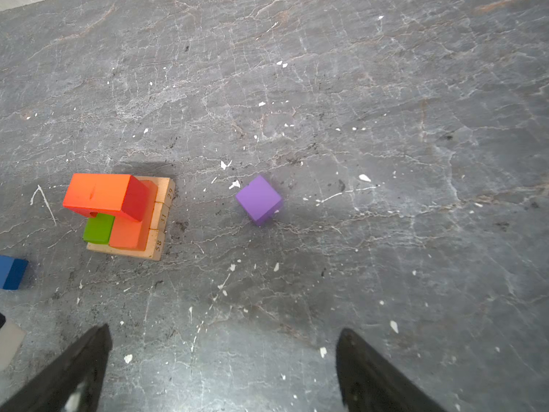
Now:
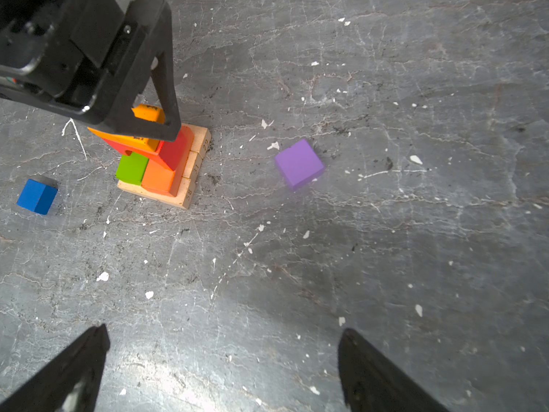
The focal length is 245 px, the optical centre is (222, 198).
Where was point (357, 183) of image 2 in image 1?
[316, 209]
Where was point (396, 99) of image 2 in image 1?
[338, 126]
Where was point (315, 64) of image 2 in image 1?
[262, 104]
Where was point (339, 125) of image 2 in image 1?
[291, 156]
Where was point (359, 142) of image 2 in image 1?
[311, 169]
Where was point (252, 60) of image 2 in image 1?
[206, 108]
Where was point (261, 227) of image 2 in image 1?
[232, 267]
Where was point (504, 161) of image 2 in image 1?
[441, 167]
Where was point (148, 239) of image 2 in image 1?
[122, 298]
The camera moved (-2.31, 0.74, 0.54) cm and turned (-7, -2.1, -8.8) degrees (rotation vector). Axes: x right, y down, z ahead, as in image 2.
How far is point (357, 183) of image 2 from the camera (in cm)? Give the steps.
Same point in image 1: (316, 209)
Lens distortion: small
Corrected for the turn = (316, 209) rotated by (7, 2.1, 8.8) degrees = (326, 194)
Parallax in x = 326 - 357 = -31 px
Pixels from centre = 326 - 222 = 104 px
Depth = (focal length * move right - pixels from centre * move ahead) / parallax = (245 * (-2.31) - 104 * 0.54) / (-31) = (-565.95 - 56.16) / (-31) = -622.11 / (-31) = 20.1 cm
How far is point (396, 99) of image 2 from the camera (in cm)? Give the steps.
Same point in image 1: (338, 126)
Lens distortion: small, but non-square pixels can throw off triangulation
Estimated depth ≈ 21.0 cm
